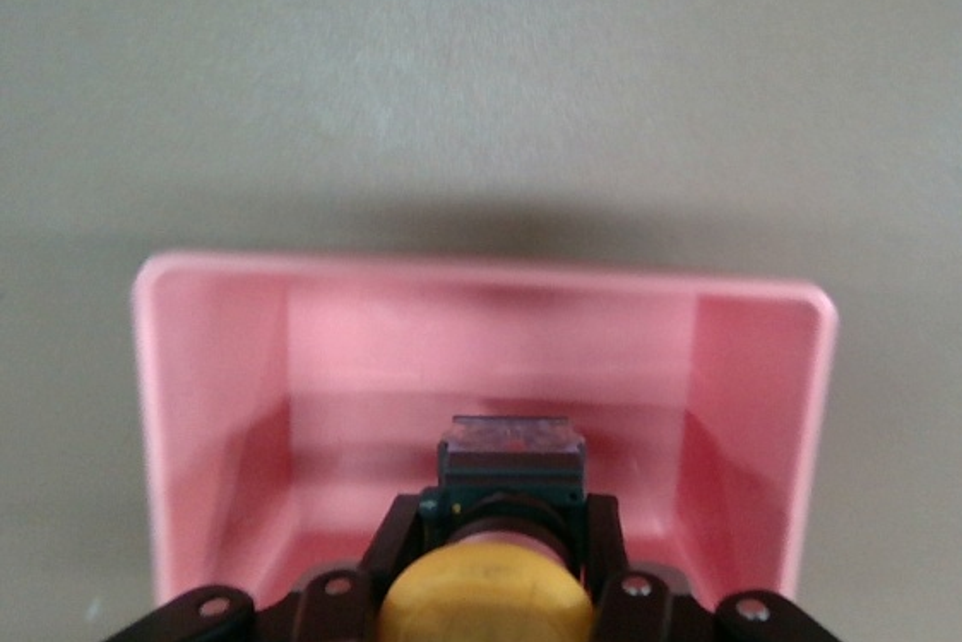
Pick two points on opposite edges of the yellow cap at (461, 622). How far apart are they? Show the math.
True span ≈ 3.6 cm
Endpoints: (379, 622), (591, 622)
Span in the image = 591 − 379 = 212 px
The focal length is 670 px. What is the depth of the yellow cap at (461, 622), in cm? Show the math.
Distance = focal length × true span / span in the image = 670 × 3.6 / 212 = 11.4 cm
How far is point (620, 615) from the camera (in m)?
0.11
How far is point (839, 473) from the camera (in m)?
0.23
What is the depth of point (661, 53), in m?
0.20
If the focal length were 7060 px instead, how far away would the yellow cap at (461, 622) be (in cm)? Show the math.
Distance = focal length × true span / span in the image = 7060 × 3.6 / 212 = 119.9 cm
